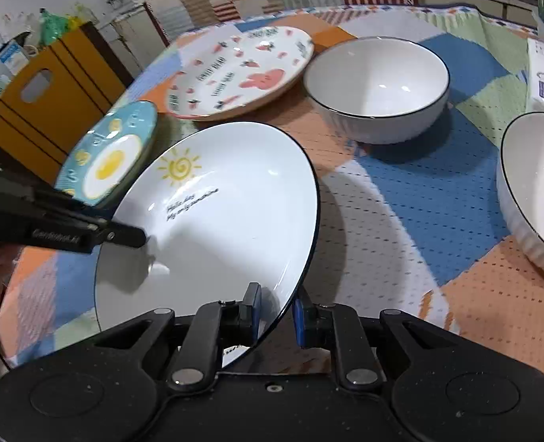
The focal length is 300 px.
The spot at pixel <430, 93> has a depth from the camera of 199 mm.
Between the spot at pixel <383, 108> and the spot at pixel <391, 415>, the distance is 256 mm.
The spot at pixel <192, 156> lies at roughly 237 mm from the camera.
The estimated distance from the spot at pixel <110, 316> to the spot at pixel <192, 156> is 143 mm.
